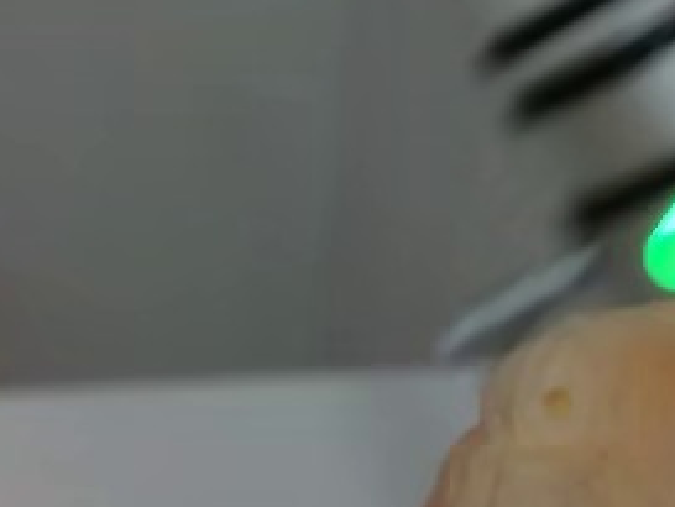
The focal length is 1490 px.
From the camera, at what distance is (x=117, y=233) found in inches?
53.36

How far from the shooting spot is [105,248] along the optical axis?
1364 mm

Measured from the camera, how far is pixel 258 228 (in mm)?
1355

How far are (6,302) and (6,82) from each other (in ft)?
0.719

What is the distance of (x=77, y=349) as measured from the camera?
56.01 inches

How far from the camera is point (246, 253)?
1368 millimetres

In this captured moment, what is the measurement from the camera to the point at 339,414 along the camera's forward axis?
2.251 feet

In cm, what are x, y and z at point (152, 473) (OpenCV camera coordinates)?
(-7.6, 9.1, 63.5)

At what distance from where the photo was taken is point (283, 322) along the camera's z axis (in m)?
1.418

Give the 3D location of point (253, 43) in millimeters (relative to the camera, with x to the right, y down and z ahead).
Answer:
(-71, -176, 1258)

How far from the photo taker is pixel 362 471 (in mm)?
649

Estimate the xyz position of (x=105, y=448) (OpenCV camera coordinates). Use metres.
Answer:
(-0.097, 0.082, 0.648)

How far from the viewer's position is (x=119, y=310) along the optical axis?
4.591 feet
